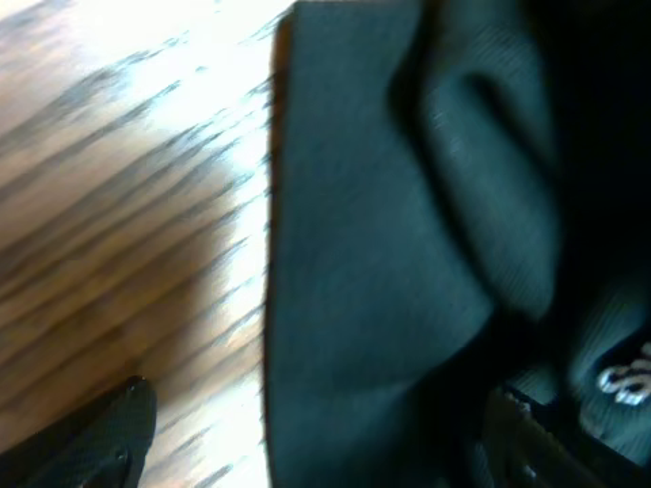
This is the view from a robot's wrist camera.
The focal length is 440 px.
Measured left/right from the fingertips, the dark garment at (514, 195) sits 1.8 inches to the right.
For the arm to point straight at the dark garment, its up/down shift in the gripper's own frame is 1.4 inches up.
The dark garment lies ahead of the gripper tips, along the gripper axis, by 1.1 inches.
